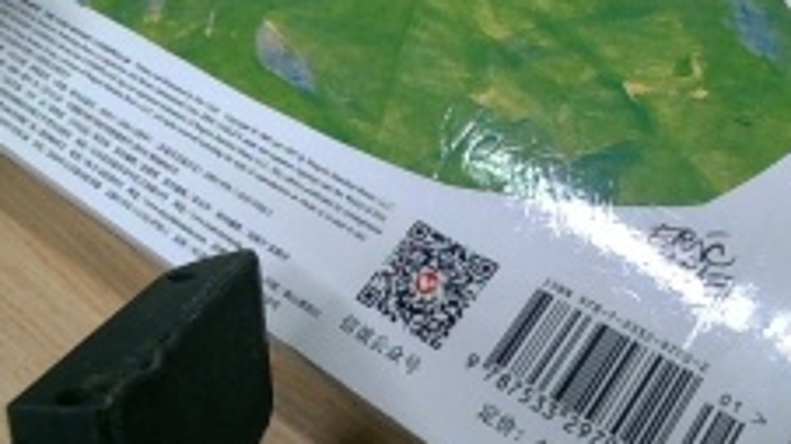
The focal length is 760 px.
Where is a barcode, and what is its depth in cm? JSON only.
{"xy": [617, 382], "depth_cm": 8.6}
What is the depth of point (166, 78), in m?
0.122
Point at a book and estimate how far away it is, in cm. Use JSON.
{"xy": [554, 89], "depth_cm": 10.5}
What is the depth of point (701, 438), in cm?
8.2
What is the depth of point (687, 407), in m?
0.083
